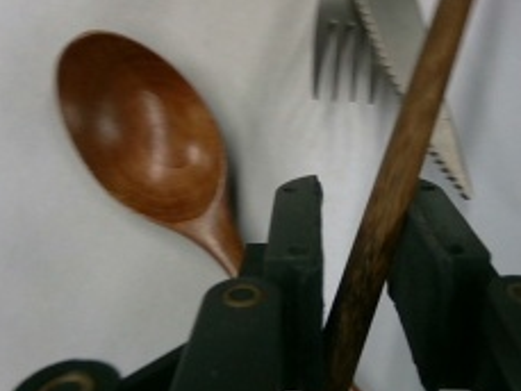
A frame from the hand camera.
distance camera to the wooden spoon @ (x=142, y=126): 149 millimetres
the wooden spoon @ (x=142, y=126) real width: 39 millimetres
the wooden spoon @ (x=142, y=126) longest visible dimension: 72 millimetres
